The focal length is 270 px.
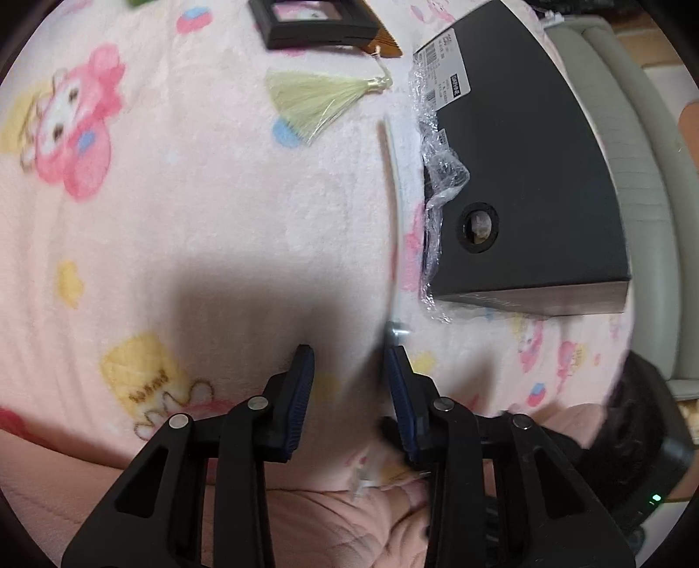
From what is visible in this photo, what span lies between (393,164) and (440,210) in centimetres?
3.9

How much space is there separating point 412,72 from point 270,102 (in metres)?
0.131

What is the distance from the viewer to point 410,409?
0.081m

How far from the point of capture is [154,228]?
9.3cm

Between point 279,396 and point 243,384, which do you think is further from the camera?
point 243,384

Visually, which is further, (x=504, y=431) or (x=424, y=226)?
(x=424, y=226)

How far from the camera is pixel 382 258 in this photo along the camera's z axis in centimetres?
14.1

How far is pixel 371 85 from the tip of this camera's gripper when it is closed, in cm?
16.6

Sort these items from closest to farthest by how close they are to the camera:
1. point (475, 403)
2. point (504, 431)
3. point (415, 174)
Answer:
point (504, 431) < point (415, 174) < point (475, 403)

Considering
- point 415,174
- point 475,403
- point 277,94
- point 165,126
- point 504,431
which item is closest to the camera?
point 504,431

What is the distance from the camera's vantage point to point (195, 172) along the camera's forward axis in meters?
0.096

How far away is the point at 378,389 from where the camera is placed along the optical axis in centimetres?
14.6

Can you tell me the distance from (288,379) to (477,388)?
0.158 m

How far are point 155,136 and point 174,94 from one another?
0.98 inches

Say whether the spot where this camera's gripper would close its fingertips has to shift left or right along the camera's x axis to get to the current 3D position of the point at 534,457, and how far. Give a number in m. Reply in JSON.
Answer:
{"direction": "right", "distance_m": 0.054}

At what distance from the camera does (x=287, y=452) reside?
6.7 cm

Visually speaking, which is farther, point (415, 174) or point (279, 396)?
point (415, 174)

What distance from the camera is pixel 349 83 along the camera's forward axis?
131 millimetres

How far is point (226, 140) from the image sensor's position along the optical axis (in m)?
0.099

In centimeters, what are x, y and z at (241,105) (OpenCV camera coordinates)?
(-5.1, -8.8, 10.2)

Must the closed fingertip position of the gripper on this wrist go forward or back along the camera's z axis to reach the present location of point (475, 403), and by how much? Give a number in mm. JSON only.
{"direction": "forward", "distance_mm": 53}

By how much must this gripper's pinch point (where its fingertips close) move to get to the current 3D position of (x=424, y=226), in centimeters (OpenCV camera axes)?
(4.6, -7.0, 2.1)

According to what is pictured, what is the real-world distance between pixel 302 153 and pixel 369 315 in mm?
89

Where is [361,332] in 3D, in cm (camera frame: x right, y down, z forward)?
(0.7, 2.4, 13.9)

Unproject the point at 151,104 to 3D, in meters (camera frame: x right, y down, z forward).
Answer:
(-0.092, -0.086, 0.079)

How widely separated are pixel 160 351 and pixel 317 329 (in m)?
0.077

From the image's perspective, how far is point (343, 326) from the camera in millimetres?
134
